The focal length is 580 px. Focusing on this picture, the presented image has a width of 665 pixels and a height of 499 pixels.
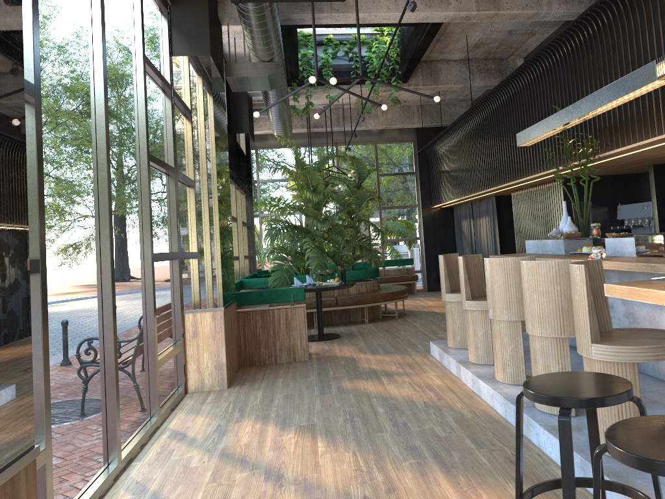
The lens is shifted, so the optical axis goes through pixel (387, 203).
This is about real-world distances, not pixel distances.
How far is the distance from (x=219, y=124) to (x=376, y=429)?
3.63 metres

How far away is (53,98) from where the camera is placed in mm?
3037

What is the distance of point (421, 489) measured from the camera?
302 cm

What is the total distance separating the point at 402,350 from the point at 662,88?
3.96 m

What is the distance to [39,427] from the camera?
2.59 metres

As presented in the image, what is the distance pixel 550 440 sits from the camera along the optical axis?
3302 mm

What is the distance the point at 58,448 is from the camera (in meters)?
2.85

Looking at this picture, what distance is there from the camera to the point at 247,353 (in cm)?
656

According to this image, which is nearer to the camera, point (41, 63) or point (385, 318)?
point (41, 63)

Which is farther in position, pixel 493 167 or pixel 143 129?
pixel 493 167

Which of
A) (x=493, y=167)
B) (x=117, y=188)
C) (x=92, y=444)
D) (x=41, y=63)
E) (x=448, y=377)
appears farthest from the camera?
(x=493, y=167)

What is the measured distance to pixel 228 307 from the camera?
597 centimetres

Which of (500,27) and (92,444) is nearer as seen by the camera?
(92,444)

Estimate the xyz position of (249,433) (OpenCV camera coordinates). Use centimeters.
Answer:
(-99, 165, 414)

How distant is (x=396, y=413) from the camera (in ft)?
14.4

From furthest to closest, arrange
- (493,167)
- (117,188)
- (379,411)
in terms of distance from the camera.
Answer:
(493,167) → (379,411) → (117,188)

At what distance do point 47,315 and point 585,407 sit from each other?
239 centimetres

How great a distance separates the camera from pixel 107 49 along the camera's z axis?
156 inches

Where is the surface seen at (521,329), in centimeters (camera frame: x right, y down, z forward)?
(102, 96, 439)

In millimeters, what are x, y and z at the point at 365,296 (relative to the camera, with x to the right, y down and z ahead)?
(-343, 1491, 9226)

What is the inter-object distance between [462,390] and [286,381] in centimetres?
183

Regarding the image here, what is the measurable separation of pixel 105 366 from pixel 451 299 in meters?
3.41

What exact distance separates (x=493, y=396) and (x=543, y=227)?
4.98 meters
